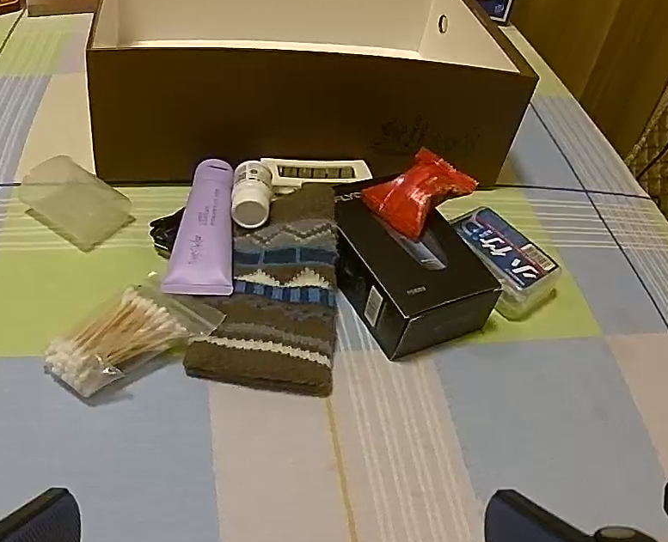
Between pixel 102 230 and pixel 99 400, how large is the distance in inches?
5.43

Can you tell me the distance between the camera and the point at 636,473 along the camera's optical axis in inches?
14.79

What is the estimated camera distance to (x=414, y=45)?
0.707 meters

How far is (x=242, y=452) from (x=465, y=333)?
0.175 m

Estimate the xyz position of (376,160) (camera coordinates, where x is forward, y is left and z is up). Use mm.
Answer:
(514, -35, 90)

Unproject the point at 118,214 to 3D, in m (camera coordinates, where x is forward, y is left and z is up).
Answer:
(0.444, 0.154, 0.043)

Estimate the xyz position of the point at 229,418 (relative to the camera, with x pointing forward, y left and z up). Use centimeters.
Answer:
(35.6, 5.9, -8.4)

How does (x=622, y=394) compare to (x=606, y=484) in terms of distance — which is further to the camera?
(x=622, y=394)

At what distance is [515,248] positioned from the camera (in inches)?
18.24

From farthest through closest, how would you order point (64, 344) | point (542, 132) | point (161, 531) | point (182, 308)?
point (542, 132)
point (182, 308)
point (64, 344)
point (161, 531)

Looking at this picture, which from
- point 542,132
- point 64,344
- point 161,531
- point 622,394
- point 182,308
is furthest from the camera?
point 542,132

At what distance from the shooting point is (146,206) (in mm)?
472

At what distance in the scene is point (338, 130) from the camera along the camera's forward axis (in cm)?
48.6

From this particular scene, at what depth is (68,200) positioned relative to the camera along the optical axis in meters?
0.433

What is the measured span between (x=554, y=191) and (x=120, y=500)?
1.529 ft

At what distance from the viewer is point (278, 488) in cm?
33.0

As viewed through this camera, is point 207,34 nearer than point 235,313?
No

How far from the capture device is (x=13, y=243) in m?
0.422

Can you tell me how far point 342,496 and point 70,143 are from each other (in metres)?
0.370

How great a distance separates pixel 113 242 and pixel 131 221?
0.025 metres

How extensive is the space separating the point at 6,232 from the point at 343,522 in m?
0.315

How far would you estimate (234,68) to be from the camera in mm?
428

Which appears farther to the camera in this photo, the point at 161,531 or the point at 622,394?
the point at 622,394
